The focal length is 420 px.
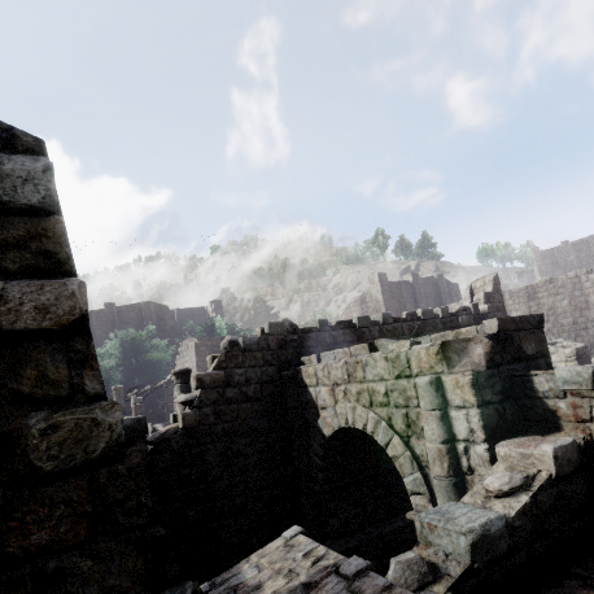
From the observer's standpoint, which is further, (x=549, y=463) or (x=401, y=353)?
(x=401, y=353)

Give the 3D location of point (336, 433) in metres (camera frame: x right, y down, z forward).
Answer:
(0.87, 3.07, 9.08)

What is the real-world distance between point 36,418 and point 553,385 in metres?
6.28

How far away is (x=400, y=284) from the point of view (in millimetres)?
43855

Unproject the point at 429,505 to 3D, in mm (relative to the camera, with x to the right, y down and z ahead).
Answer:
(2150, 3406, 6667)

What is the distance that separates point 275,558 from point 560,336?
30011 mm

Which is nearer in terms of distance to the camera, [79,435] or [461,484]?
[79,435]

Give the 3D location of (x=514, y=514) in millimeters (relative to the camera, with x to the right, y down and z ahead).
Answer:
(2436, 2463, 4657)

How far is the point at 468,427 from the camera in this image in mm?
6109

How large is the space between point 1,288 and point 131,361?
136 ft

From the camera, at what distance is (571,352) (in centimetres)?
1864

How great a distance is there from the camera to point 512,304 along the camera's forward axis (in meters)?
30.9

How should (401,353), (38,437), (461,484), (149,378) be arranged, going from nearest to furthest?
(38,437), (461,484), (401,353), (149,378)

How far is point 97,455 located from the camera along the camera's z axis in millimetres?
2828

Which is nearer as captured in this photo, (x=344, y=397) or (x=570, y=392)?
(x=570, y=392)

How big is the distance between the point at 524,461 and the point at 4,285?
6007 millimetres

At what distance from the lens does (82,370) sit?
2930mm

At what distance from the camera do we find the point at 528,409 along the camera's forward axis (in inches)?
246

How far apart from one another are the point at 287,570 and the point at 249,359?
691 cm

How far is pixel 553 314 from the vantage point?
28659 mm

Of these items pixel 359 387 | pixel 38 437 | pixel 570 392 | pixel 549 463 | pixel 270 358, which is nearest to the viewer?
pixel 38 437

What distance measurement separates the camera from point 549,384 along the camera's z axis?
599 cm

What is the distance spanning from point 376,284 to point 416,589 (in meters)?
38.6
